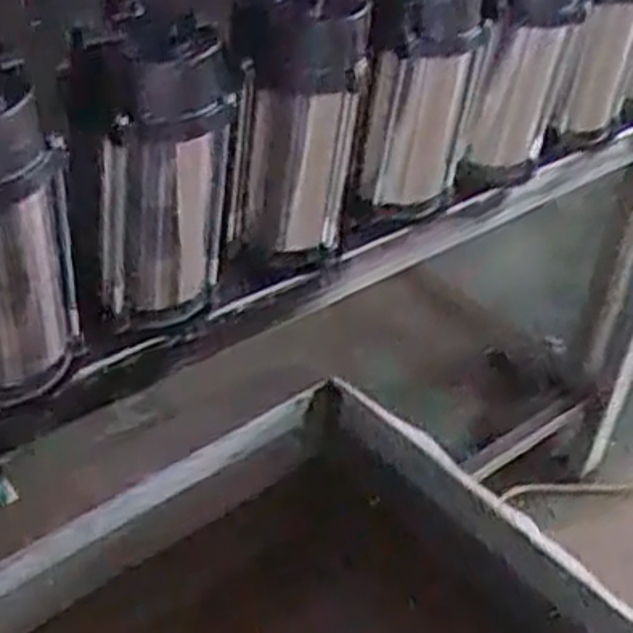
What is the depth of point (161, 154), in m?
0.779
